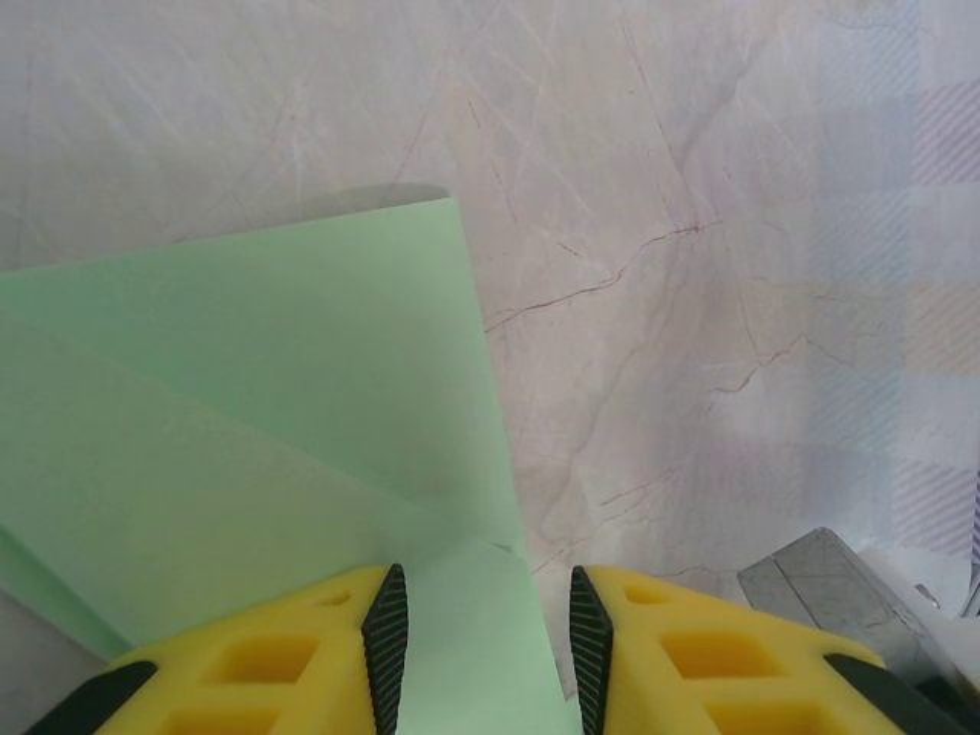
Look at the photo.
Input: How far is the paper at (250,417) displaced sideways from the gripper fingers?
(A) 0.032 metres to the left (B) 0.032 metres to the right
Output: A
